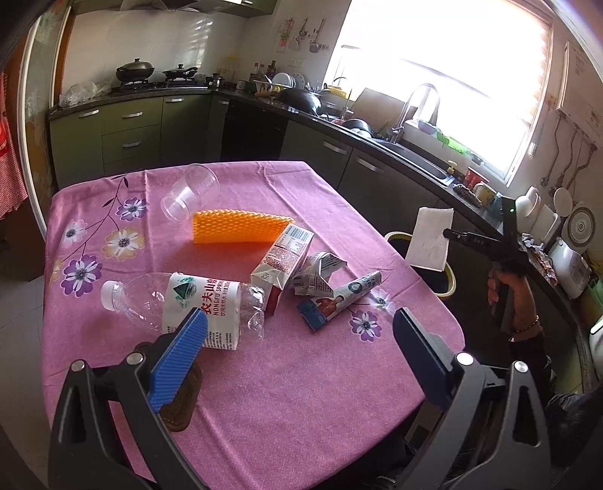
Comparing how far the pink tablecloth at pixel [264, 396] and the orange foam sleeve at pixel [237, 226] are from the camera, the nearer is the pink tablecloth.
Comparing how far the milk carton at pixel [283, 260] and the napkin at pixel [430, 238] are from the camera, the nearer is the milk carton.
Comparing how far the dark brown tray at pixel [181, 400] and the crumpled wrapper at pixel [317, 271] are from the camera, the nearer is the dark brown tray.
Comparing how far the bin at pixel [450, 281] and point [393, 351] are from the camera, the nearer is point [393, 351].
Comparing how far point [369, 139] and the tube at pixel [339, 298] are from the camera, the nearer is the tube at pixel [339, 298].
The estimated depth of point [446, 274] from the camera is 53.9 centimetres.
